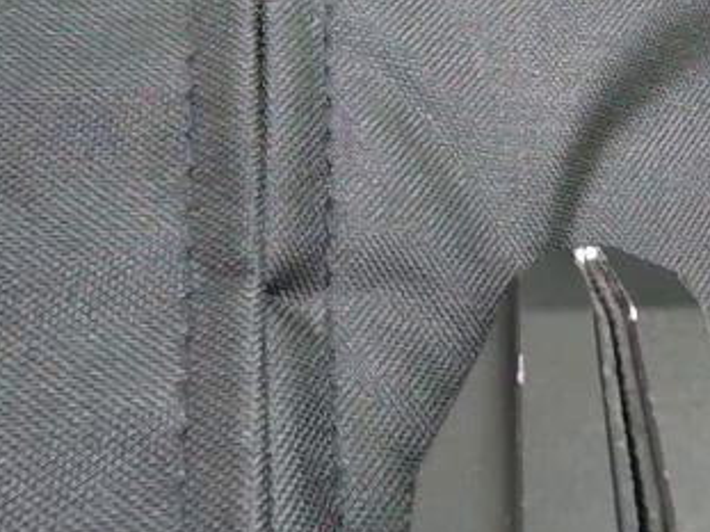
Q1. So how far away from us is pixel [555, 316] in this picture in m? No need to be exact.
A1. 0.07 m

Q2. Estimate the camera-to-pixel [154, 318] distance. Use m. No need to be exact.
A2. 0.10 m

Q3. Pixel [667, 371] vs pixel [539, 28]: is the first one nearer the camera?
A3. Yes

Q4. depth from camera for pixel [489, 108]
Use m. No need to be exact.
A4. 0.11 m

